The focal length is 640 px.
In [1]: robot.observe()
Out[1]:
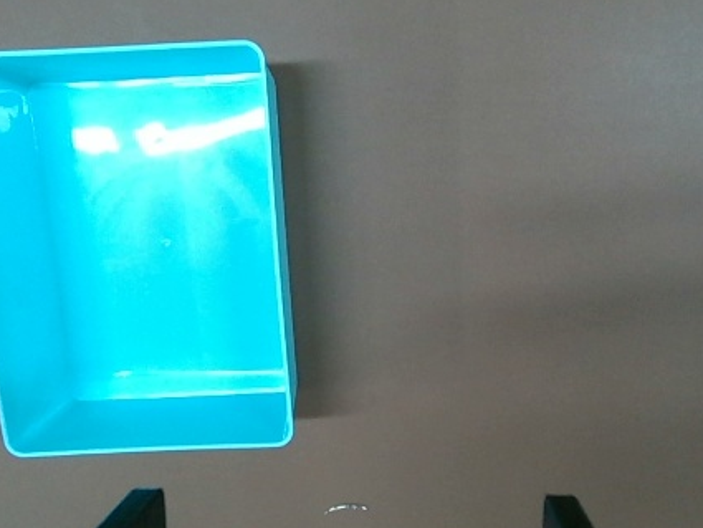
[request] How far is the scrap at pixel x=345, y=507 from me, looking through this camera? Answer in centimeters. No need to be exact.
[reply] Maybe 65 cm.
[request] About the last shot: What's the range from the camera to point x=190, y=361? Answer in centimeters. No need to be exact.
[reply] Depth: 63 cm.
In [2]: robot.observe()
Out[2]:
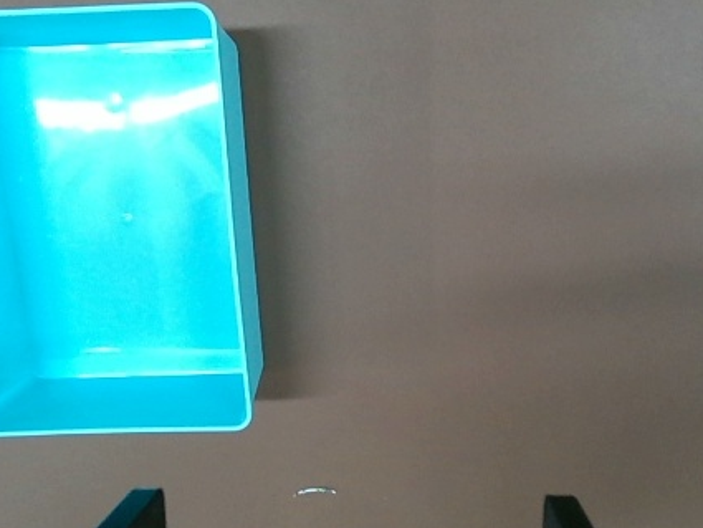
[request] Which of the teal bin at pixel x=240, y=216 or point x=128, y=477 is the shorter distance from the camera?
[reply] The teal bin at pixel x=240, y=216 is nearer the lens.
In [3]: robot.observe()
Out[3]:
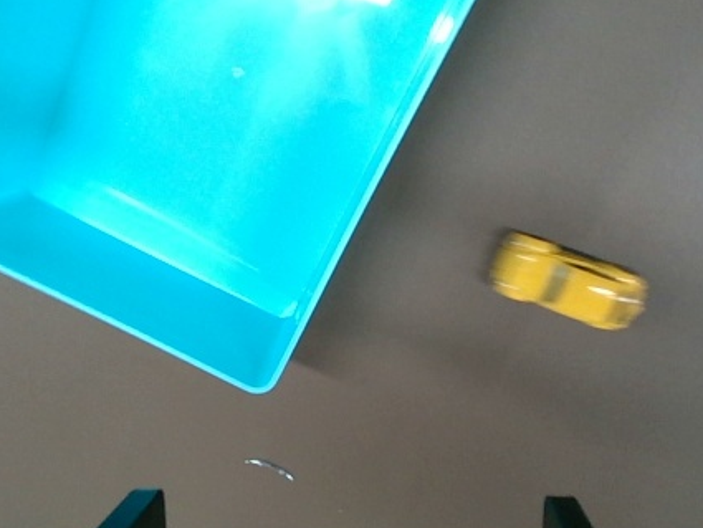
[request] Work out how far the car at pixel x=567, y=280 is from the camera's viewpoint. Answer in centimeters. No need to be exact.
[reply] That's 44 cm.
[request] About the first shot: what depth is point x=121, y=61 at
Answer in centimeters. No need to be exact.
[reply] I'd say 52 cm.
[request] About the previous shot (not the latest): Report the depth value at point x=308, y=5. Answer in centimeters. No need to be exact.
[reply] Close to 55 cm.
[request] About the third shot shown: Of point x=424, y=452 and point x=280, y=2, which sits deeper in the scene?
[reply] That's point x=424, y=452.
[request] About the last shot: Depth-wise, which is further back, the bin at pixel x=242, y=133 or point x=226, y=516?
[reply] That's point x=226, y=516.
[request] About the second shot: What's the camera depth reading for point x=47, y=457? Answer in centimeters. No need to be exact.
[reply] It's about 65 cm away.
